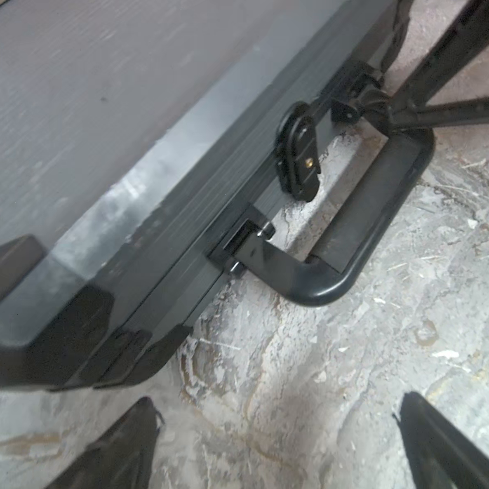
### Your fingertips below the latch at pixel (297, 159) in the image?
yes

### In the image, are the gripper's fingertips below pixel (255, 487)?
no

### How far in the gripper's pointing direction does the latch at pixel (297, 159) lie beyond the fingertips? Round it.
0.10m

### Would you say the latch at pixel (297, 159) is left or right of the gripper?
right

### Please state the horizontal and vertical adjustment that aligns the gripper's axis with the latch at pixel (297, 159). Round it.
0.01m to the right and 0.06m up

